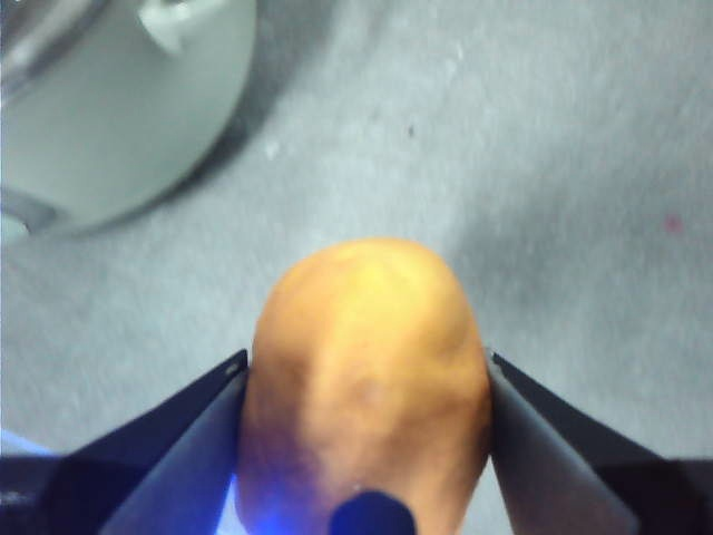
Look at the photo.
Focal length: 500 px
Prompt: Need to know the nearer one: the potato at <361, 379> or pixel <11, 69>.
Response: The potato at <361, 379>.

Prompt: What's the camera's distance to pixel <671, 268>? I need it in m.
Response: About 0.287 m.

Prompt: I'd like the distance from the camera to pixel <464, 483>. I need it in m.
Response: About 0.105 m.

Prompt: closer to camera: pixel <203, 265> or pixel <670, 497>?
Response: Pixel <670, 497>.

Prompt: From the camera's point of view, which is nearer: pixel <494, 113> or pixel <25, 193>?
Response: Pixel <25, 193>.

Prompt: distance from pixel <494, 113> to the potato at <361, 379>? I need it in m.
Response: About 0.257 m.

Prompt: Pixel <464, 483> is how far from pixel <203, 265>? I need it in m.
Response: About 0.238 m.

